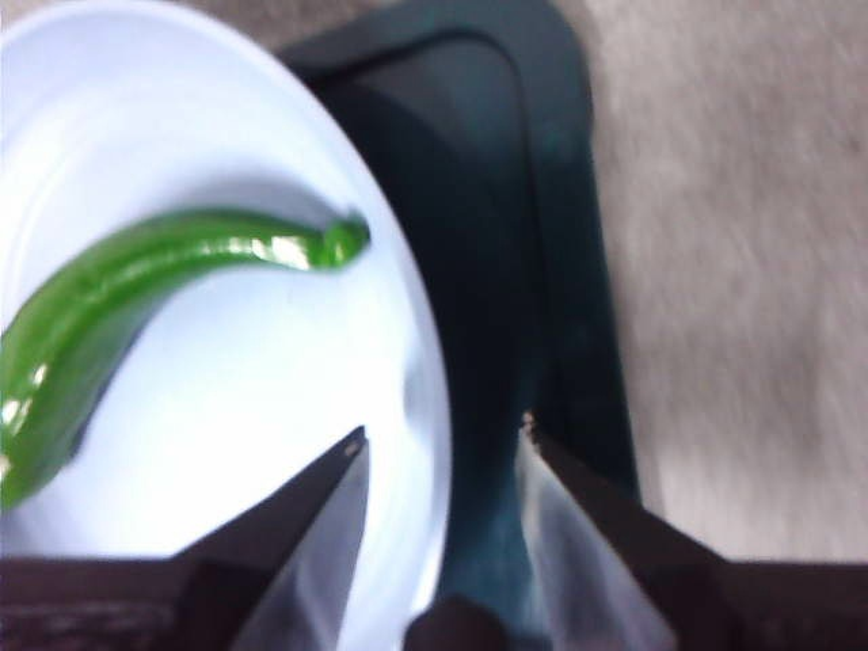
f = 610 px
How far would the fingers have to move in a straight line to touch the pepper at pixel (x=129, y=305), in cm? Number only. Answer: 9.9
